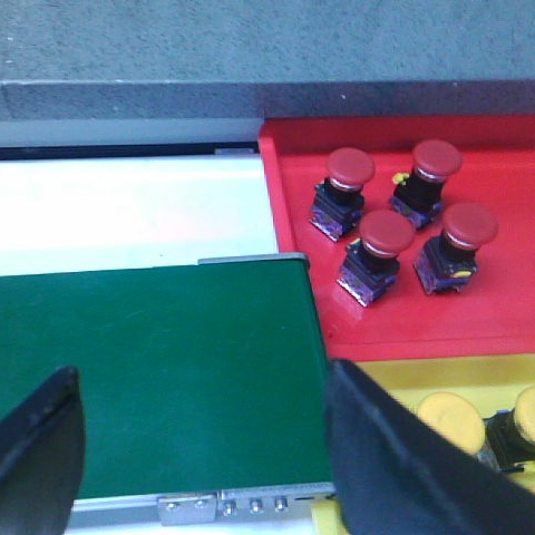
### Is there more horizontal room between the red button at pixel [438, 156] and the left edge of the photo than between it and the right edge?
Yes

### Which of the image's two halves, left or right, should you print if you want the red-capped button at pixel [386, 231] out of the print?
Left

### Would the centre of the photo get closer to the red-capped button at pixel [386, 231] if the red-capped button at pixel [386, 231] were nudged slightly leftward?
Yes

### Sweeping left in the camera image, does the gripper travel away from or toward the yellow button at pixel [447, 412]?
Away from

